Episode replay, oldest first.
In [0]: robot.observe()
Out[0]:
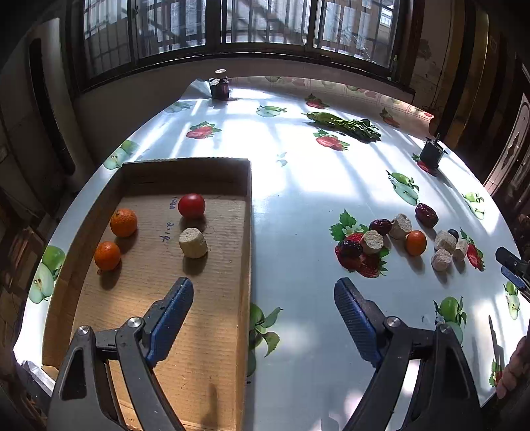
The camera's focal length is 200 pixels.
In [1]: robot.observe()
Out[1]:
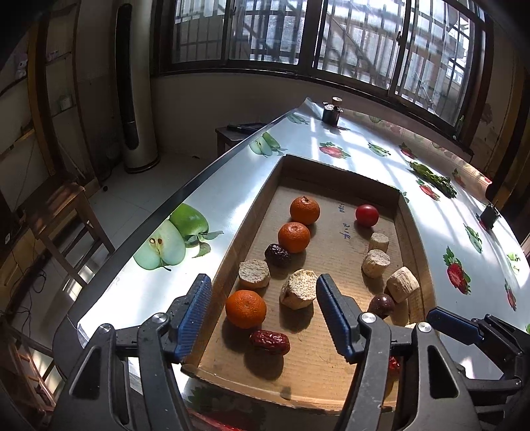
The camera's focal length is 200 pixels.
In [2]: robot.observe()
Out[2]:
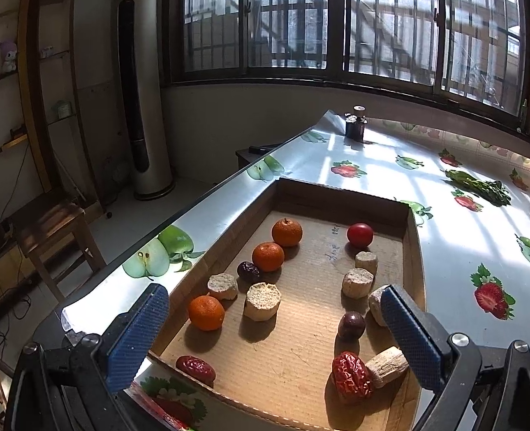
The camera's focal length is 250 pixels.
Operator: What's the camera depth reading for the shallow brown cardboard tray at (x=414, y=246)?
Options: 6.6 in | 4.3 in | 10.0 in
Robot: 10.0 in
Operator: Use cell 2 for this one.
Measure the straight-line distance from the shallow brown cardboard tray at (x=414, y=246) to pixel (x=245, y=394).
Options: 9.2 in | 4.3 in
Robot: 9.2 in
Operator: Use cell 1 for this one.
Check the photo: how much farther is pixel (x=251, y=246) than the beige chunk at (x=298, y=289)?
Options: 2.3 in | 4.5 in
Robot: 2.3 in
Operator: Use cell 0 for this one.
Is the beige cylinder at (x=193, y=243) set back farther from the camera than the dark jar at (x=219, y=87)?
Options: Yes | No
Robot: No
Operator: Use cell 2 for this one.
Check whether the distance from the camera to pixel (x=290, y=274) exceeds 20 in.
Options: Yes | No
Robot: No
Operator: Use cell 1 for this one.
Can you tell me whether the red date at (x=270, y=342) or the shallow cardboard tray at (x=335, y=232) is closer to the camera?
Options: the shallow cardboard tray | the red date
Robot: the red date
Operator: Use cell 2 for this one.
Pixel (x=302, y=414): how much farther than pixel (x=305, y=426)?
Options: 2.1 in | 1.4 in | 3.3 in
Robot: 1.4 in
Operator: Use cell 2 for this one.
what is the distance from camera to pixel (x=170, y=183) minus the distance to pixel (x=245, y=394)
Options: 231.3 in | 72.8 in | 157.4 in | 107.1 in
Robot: 72.8 in
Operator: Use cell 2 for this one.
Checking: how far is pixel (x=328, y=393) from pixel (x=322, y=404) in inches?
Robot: 0.4 in.
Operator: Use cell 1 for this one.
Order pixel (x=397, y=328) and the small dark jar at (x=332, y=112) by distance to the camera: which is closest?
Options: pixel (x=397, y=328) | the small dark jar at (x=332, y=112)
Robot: pixel (x=397, y=328)
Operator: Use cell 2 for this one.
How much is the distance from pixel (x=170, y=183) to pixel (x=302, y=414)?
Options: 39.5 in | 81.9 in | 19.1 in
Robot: 81.9 in
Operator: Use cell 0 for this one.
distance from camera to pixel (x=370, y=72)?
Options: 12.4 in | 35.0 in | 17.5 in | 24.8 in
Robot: 35.0 in
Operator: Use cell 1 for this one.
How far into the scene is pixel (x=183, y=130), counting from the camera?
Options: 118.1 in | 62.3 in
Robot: 62.3 in
